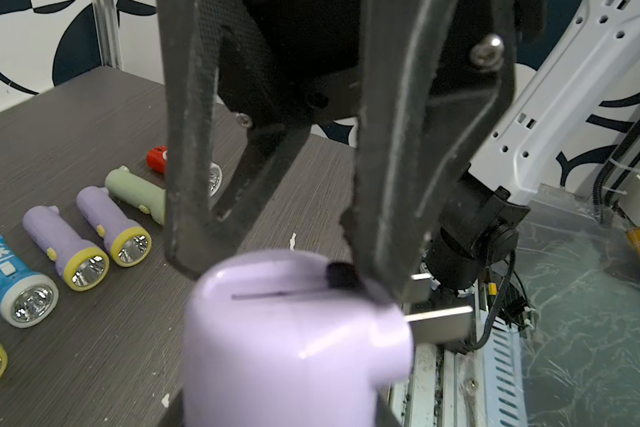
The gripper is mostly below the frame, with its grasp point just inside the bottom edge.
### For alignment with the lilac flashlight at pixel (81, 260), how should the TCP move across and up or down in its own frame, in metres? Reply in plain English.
To line the gripper up with the lilac flashlight at pixel (81, 260) in its own frame, it should move 0.198 metres left and 0.144 metres down.

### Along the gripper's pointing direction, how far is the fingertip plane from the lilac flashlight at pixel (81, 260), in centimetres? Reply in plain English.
Along the gripper's pointing direction, the lilac flashlight at pixel (81, 260) lies ahead of the fingertips by 25.6 centimetres.

